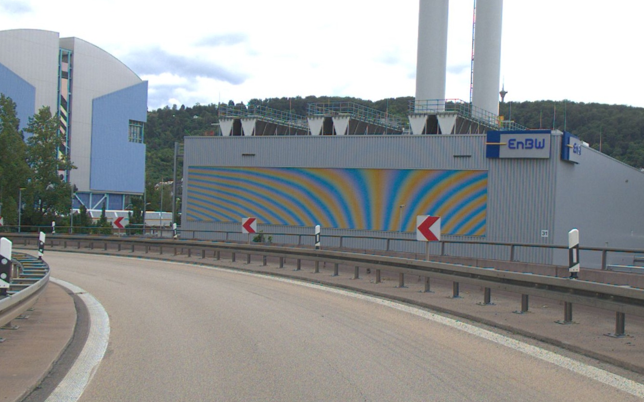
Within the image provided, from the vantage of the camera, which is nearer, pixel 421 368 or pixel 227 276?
pixel 421 368

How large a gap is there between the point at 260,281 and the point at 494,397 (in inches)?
583

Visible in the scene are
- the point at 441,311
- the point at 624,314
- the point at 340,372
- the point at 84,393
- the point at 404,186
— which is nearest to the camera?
the point at 84,393

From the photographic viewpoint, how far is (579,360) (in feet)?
27.3

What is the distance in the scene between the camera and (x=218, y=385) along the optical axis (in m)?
7.61

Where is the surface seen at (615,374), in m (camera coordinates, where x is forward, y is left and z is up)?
(7.47, -2.89, -1.63)

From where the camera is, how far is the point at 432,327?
444 inches

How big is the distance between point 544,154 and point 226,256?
34023mm

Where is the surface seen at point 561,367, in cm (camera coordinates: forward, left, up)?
(799, -251, -166)

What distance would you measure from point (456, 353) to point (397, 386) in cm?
197

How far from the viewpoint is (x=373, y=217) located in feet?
215

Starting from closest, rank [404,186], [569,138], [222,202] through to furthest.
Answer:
[569,138]
[404,186]
[222,202]

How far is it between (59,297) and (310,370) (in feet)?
34.7

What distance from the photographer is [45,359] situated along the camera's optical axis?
9.17 m

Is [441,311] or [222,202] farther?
[222,202]

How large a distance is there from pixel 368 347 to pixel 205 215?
217ft

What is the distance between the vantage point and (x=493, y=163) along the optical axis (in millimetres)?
60429

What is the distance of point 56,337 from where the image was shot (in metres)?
10.9

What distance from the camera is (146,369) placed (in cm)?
866

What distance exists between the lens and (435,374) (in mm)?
7825

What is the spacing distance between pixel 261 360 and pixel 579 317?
511cm

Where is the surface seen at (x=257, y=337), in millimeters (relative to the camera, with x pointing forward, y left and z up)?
(10844, 908, -1823)

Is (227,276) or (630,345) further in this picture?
(227,276)
